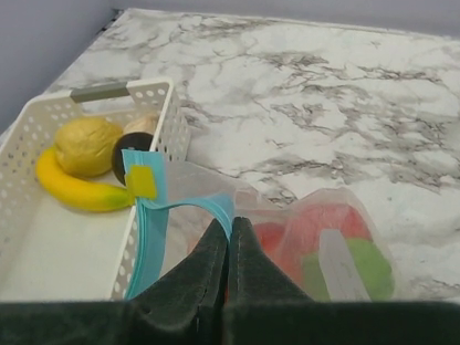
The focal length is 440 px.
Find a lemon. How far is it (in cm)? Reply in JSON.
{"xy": [84, 142], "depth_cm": 50.5}
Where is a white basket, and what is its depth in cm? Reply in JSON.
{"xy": [18, 246], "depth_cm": 50.7}
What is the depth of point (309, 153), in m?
0.489
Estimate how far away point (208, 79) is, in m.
0.618
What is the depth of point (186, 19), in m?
0.736
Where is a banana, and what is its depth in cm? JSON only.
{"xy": [79, 194], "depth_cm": 49.8}
